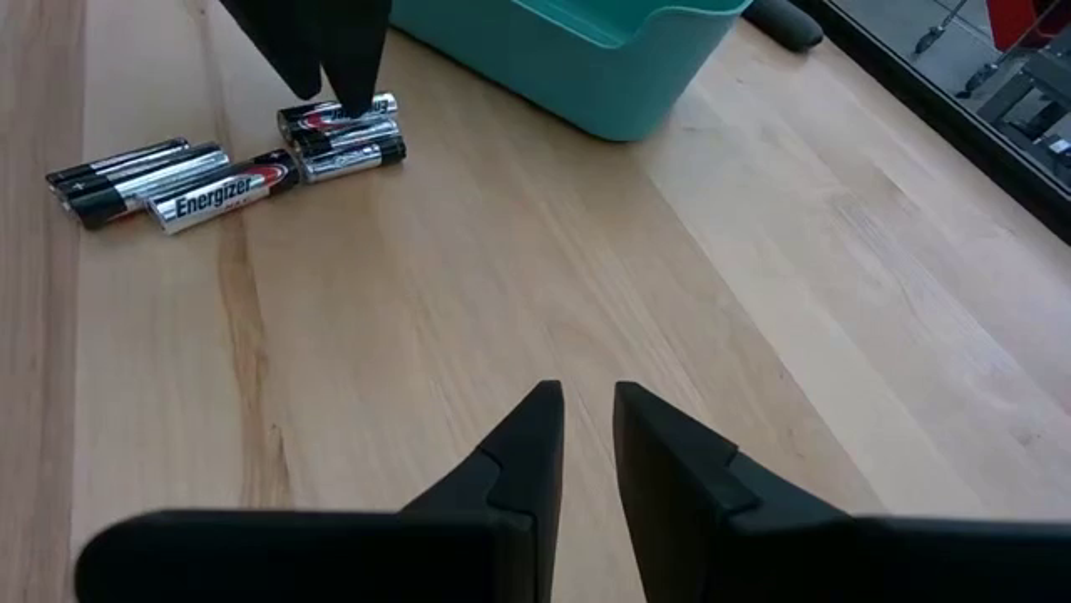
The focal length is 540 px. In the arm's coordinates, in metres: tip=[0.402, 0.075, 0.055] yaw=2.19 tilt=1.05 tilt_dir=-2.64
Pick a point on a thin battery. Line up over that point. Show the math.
Thin battery: at (106, 166)
Spot straight below the gripper: (528, 506)
Offset right in the picture ≈ -0.151 m
Offset up in the picture ≈ 0.094 m
Picture right, in the arm's axes = (cos(yaw), sin(yaw)) = (cos(2.19), sin(2.19)) = (-0.580, 0.814)
Picture up, in the arm's axes = (-sin(yaw), cos(yaw)) = (-0.814, -0.580)
Move = offset right × picture right + offset up × picture up = -0.151 × (-0.580, 0.814) + 0.094 × (-0.814, -0.580) = (0.011, -0.177) m
Goal = tip + move = (0.402, 0.075) + (0.011, -0.177) = (0.413, -0.102) m
Length of the move = √(0.011² + (-0.177)²) = 0.177 m
Lined up to begin with (within 0.02 m)? 0.177 ≥ 0.02, so no
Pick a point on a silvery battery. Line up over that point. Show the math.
Silvery battery: at (106, 203)
Spot straight below the gripper: (528, 506)
Offset right in the picture ≈ -0.144 m
Offset up in the picture ≈ 0.078 m
Picture right, in the arm's axes = (cos(yaw), sin(yaw)) = (cos(2.19), sin(2.19)) = (-0.580, 0.814)
Picture up, in the arm's axes = (-sin(yaw), cos(yaw)) = (-0.814, -0.580)
Move = offset right × picture right + offset up × picture up = -0.144 × (-0.580, 0.814) + 0.078 × (-0.814, -0.580) = (0.020, -0.162) m
Goal = tip + move = (0.402, 0.075) + (0.020, -0.162) = (0.422, -0.087) m
Length of the move = √(0.020² + (-0.162)²) = 0.163 m
Lined up to begin with (within 0.02 m)? 0.163 ≥ 0.02, so no
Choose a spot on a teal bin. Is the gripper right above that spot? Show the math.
Teal bin: at (599, 59)
Spot straight below the gripper: (528, 506)
Offset right in the picture ≈ 0.020 m
Offset up in the picture ≈ 0.186 m
Picture right, in the arm's axes = (cos(yaw), sin(yaw)) = (cos(2.19), sin(2.19)) = (-0.580, 0.814)
Picture up, in the arm's axes = (-sin(yaw), cos(yaw)) = (-0.814, -0.580)
Move = offset right × picture right + offset up × picture up = 0.020 × (-0.580, 0.814) + 0.186 × (-0.814, -0.580) = (-0.163, -0.092) m
Goal = tip + move = (0.402, 0.075) + (-0.163, -0.092) = (0.239, -0.017) m
Length of the move = √((-0.163)² + (-0.092)²) = 0.187 m
Lined up (within 0.02 m)? 0.187 ≥ 0.02, so no
